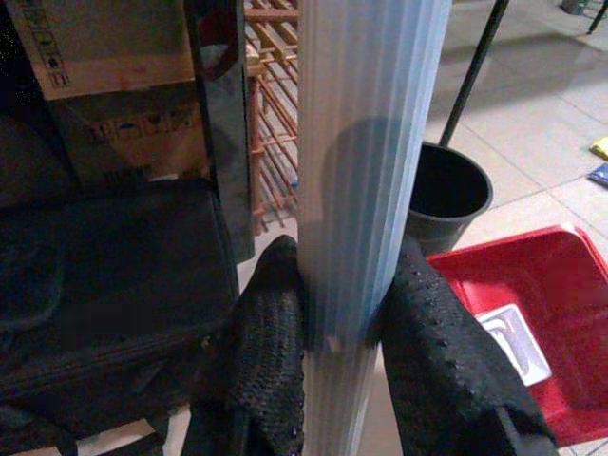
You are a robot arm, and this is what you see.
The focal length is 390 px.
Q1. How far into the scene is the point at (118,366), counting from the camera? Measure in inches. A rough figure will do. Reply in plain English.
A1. In this image, the depth of the point at (118,366) is roughly 22 inches.

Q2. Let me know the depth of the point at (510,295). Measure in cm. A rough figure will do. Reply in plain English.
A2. The z-distance from the camera to the point at (510,295) is 65 centimeters.

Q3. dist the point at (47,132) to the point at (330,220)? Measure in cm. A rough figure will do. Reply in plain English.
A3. The point at (47,132) and the point at (330,220) sit about 79 centimeters from each other.

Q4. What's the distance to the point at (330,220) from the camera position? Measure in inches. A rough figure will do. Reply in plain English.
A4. The distance between the lens and the point at (330,220) is 3 inches.

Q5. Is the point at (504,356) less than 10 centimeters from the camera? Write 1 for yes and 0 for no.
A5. 1

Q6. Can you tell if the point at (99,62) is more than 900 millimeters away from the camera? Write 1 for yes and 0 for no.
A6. 0

